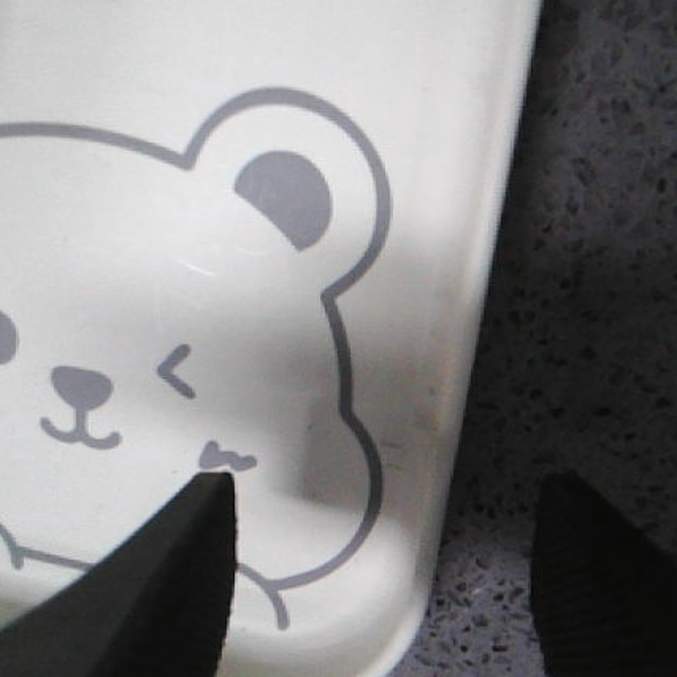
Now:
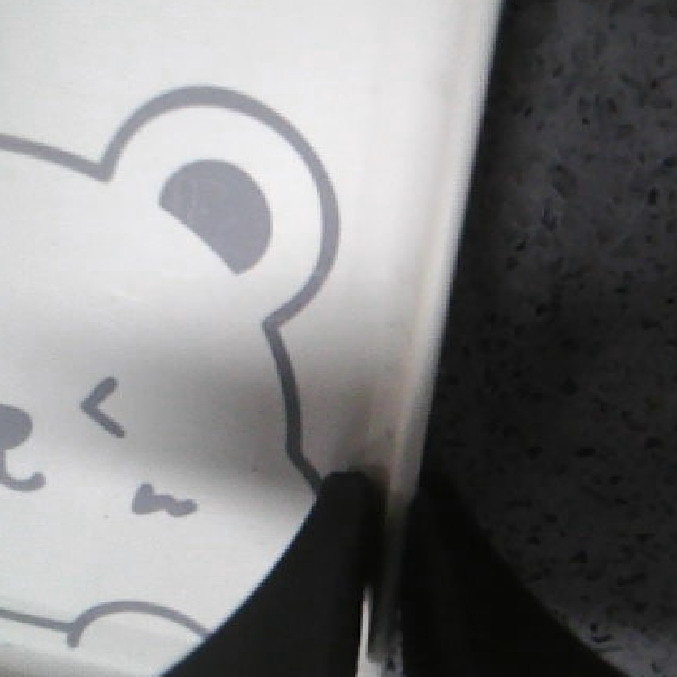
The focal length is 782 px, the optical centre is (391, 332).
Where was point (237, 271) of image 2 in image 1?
[300, 249]
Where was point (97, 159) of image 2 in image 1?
[181, 151]
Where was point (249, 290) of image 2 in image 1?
[310, 266]
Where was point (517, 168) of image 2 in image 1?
[545, 161]
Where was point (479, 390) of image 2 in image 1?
[509, 357]
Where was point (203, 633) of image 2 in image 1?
[263, 582]
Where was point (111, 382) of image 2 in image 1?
[185, 349]
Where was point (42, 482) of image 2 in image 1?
[118, 441]
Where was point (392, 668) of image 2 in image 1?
[428, 615]
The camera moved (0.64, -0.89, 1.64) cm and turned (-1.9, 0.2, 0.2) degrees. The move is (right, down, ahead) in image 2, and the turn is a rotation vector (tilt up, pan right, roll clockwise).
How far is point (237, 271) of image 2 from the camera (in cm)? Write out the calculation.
In image 1: (300, 249)
Lens distortion: small
Without the rotation = (300, 249) rotated by (1.9, -0.2, -0.2) degrees = (297, 223)
Disparity in x = 297 − 237 = 60 px
Pixels from centre = 297 − 391 = -94 px
Depth = (focal length × move right − pixels from centre × move ahead) ÷ disparity = (782 × 0.64 − (-94) × 1.64) ÷ 60 = (500.48 − (-154.16)) ÷ 60 = 654.64 ÷ 60 = 10.9 cm
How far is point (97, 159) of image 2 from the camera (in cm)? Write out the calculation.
In image 1: (181, 151)
Lens distortion: small
Without the rotation = (181, 151) rotated by (1.9, -0.2, -0.2) degrees = (176, 124)
Disparity in x = 176 − 97 = 79 px
Pixels from centre = 176 − 391 = -215 px
Depth = (focal length × move right − pixels from centre × move ahead) ÷ disparity = (782 × 0.64 − (-215) × 1.64) ÷ 79 = (500.48 − (-352.6)) ÷ 79 = 853.08 ÷ 79 = 10.8 cm
